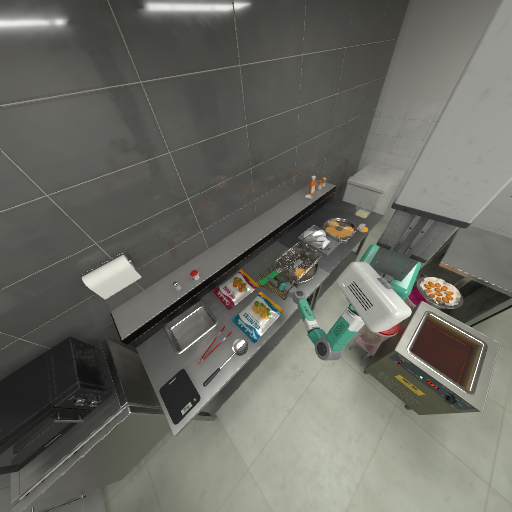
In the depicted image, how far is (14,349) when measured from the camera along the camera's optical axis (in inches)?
41.04

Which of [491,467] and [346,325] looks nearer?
[346,325]

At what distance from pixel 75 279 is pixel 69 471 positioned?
3.214 feet

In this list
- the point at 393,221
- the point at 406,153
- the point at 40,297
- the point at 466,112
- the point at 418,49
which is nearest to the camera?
the point at 466,112

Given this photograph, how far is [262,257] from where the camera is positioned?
5.726ft

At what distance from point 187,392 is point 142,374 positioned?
679mm

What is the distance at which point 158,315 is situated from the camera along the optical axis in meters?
1.284

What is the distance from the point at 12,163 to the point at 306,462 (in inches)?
98.03

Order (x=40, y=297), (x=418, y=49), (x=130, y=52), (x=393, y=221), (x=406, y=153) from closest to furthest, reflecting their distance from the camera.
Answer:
1. (x=393, y=221)
2. (x=130, y=52)
3. (x=40, y=297)
4. (x=418, y=49)
5. (x=406, y=153)

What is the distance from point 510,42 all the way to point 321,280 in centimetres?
136.5

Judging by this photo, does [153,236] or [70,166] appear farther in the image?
[153,236]

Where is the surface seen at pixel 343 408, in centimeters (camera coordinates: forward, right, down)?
(162.0, 77.0, 134.1)

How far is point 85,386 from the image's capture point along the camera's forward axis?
3.158 feet

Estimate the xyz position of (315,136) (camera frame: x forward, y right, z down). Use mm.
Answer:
(1916, 619, -1243)

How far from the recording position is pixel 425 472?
4.413 ft

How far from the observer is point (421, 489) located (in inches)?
51.06

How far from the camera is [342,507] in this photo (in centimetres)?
127.7

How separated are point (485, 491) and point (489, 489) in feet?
0.111

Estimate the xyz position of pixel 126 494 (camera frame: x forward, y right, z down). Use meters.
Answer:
(1.406, -0.988, 1.820)

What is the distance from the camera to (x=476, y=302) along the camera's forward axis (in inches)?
72.07

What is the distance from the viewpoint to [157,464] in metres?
1.497

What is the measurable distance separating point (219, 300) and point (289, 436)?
1.282 m
